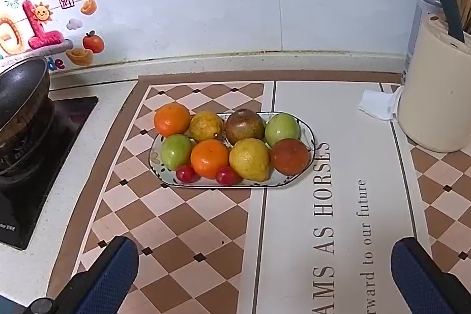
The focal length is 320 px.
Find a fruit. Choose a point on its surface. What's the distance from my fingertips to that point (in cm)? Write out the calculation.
Where the fingertips would meet: at (266, 236), depth ≈ 12.9 cm
Fruit: at (249, 159), depth ≈ 45.2 cm
Forward = object depth − fingertip depth = 45.2 − 12.9 = 32.3 cm
Right of the fingertips ≈ -2.0 cm
Down from the fingertips ≈ -2.3 cm
Distance = √(forward² + right² + down²) = √(32.3² + (-2.0)² + (-2.3)²) = 32.4 cm
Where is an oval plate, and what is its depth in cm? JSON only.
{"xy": [168, 177], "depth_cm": 49.1}
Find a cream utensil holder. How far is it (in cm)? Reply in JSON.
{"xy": [450, 76], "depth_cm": 39.8}
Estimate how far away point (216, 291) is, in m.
0.39
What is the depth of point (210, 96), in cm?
64.4
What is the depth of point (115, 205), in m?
0.49
